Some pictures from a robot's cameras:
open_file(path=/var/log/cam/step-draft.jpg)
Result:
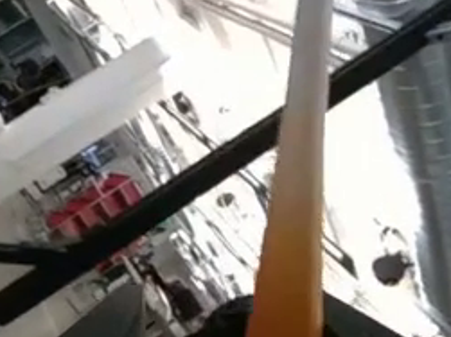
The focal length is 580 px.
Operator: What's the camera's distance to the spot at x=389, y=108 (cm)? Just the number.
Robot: 324
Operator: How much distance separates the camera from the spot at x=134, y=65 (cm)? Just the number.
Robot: 512
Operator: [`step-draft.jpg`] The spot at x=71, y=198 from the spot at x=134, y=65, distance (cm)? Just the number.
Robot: 137
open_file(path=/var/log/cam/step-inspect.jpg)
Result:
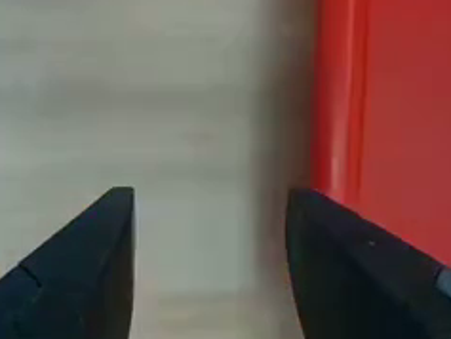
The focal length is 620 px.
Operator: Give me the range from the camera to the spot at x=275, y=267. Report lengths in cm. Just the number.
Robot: 20
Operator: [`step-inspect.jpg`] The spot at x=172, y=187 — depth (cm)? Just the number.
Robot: 19
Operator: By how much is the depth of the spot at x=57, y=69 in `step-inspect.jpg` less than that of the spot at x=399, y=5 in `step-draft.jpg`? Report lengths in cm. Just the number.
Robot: 260
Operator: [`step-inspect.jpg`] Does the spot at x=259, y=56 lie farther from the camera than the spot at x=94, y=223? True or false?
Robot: true
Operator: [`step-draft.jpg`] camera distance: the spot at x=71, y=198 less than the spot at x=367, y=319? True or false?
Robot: false
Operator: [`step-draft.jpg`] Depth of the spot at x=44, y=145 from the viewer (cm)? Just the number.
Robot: 511
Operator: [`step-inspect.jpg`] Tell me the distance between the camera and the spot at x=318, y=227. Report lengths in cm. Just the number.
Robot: 9
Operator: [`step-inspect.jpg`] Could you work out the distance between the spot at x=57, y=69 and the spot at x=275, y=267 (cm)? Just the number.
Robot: 9
